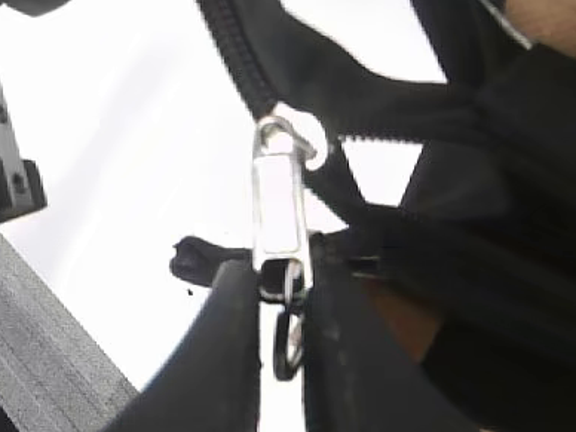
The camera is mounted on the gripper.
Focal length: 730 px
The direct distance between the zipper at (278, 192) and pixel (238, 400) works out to 43 mm.
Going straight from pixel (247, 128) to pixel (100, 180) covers 113 mm.
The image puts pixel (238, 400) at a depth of 81 mm.
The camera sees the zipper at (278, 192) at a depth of 116 mm.
